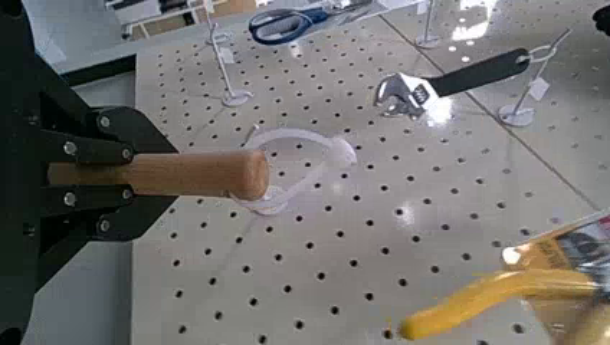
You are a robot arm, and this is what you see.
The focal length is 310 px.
Q: Range to the pale wooden handle at (x=173, y=174)? No need to be exact. Reply in plain English.
A: That's 108 mm.
Q: The point at (x=58, y=301) and the point at (x=517, y=281): which of them is farther from the lens? Reply in plain English.
A: the point at (x=58, y=301)
Q: Which is nearest the camera out of the point at (x=170, y=23) and the point at (x=228, y=40)? Reply in plain English.
A: The point at (x=228, y=40), I think.
Q: Estimate the distance that separates the pale wooden handle at (x=173, y=174) and the point at (x=517, y=281). No need to be exact. Reply in plain English.
A: Approximately 164 mm.
